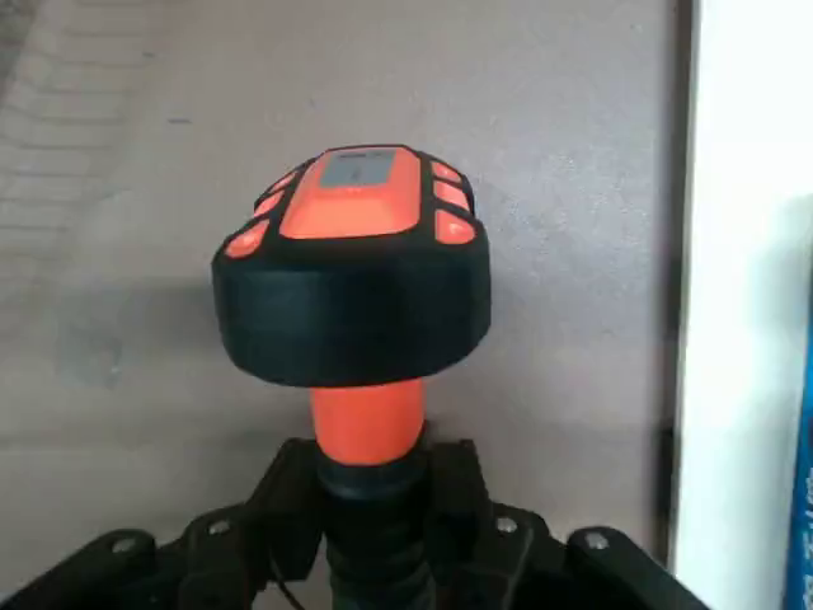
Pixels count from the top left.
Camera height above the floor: 8 inches
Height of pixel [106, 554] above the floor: 5 inches
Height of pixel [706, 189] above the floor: 0 inches
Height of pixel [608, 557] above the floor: 4 inches
